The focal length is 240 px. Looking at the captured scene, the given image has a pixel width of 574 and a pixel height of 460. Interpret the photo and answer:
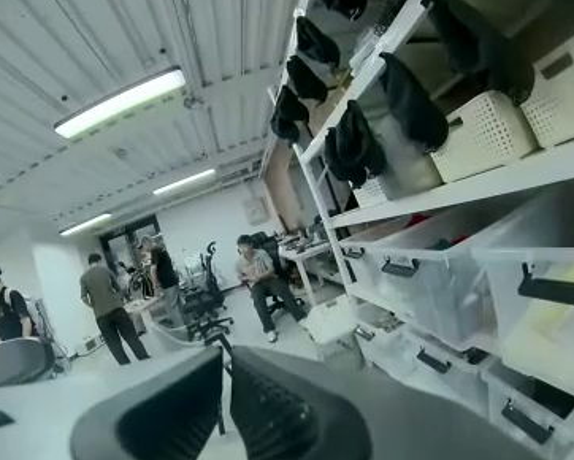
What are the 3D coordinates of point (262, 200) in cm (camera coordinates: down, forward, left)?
(-59.5, 483.7, 48.5)

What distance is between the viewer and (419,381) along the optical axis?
1.009 m

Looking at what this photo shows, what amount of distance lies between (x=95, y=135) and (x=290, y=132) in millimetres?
2459

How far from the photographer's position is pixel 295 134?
1437 mm

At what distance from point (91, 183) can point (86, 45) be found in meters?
2.733

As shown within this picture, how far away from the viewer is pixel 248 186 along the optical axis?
4831mm

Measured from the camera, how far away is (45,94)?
1241 mm

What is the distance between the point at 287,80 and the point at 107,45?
151.6cm

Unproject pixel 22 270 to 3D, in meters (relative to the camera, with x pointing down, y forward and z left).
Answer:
(0.779, 2.618, 4.621)

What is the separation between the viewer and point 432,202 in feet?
2.226

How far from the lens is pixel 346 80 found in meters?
0.874

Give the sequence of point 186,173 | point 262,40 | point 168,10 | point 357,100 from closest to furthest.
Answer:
point 357,100, point 168,10, point 262,40, point 186,173

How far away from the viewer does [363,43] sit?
2.175 ft

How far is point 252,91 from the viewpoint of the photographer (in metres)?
2.869

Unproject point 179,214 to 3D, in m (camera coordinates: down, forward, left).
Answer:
(-0.302, 4.414, 2.107)

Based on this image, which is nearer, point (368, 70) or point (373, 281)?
point (368, 70)

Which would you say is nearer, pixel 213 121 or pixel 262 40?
pixel 262 40

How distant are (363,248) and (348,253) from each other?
0.158 m

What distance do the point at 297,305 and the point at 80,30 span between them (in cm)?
327.3

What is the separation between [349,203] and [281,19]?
1.918 metres

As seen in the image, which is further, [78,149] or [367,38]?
[78,149]

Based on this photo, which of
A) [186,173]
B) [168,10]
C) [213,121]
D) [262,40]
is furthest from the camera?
[186,173]

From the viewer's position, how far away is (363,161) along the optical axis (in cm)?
78.5
